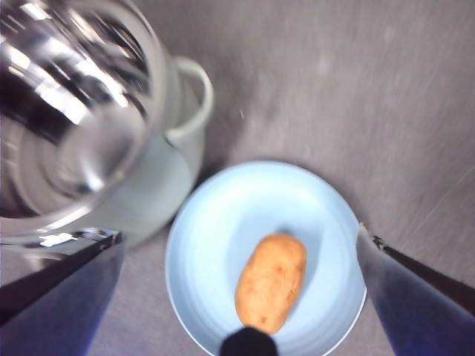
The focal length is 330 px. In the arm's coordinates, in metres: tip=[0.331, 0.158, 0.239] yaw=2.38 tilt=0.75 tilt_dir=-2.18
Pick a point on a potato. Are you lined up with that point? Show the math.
Potato: at (271, 282)
Going straight down, the gripper lands at: (267, 276)
Error right in the picture: about 0.003 m
Error up in the picture: about -0.004 m
Picture right, in the arm's axes = (cos(yaw), sin(yaw)) = (cos(2.38), sin(2.38)) = (-0.724, 0.690)
Picture up, in the arm's axes = (-sin(yaw), cos(yaw)) = (-0.690, -0.724)
Move = error right * picture right + error up * picture up = 0.003 * (-0.724, 0.690) + (-0.004) * (-0.690, -0.724) = (0.001, 0.005) m
Goal = tip + move = (0.331, 0.158) + (0.001, 0.005) = (0.332, 0.163) m
Length of the move = sqrt(0.001^2 + 0.005^2) = 0.005 m
Lined up (within 0.02 m)? 0.005 < 0.02, so yes
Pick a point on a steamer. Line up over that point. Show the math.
Steamer: at (167, 186)
Going straight down, the gripper lands at: (267, 276)
Error right in the picture: about -0.093 m
Error up in the picture: about 0.080 m
Picture right, in the arm's axes = (cos(yaw), sin(yaw)) = (cos(2.38), sin(2.38)) = (-0.724, 0.690)
Picture up, in the arm's axes = (-sin(yaw), cos(yaw)) = (-0.690, -0.724)
Move = error right * picture right + error up * picture up = -0.093 * (-0.724, 0.690) + 0.080 * (-0.690, -0.724) = (0.012, -0.122) m
Goal = tip + move = (0.331, 0.158) + (0.012, -0.122) = (0.343, 0.036) m
Length of the move = sqrt(0.012^2 + (-0.122)^2) = 0.123 m
Already lined up (within 0.02 m)? 0.123 >= 0.02, so no
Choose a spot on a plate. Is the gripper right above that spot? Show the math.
Plate: at (223, 223)
Going straight down, the gripper lands at: (267, 276)
Error right in the picture: about -0.051 m
Error up in the picture: about 0.061 m
Picture right, in the arm's axes = (cos(yaw), sin(yaw)) = (cos(2.38), sin(2.38)) = (-0.724, 0.690)
Picture up, in the arm's axes = (-sin(yaw), cos(yaw)) = (-0.690, -0.724)
Move = error right * picture right + error up * picture up = -0.051 * (-0.724, 0.690) + 0.061 * (-0.690, -0.724) = (-0.005, -0.079) m
Goal = tip + move = (0.331, 0.158) + (-0.005, -0.079) = (0.326, 0.079) m
Length of the move = sqrt((-0.005)^2 + (-0.079)^2) = 0.079 m
Lined up (within 0.02 m)? 0.079 >= 0.02, so no
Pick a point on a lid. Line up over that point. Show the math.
Lid: at (67, 119)
Going straight down, the gripper lands at: (267, 276)
Error right in the picture: about -0.235 m
Error up in the picture: about 0.180 m
Picture right, in the arm's axes = (cos(yaw), sin(yaw)) = (cos(2.38), sin(2.38)) = (-0.724, 0.690)
Picture up, in the arm's axes = (-sin(yaw), cos(yaw)) = (-0.690, -0.724)
Move = error right * picture right + error up * picture up = -0.235 * (-0.724, 0.690) + 0.180 * (-0.690, -0.724) = (0.046, -0.292) m
Goal = tip + move = (0.331, 0.158) + (0.046, -0.292) = (0.377, -0.134) m
Length of the move = sqrt(0.046^2 + (-0.292)^2) = 0.296 m
Already lined up (within 0.02 m)? 0.296 >= 0.02, so no
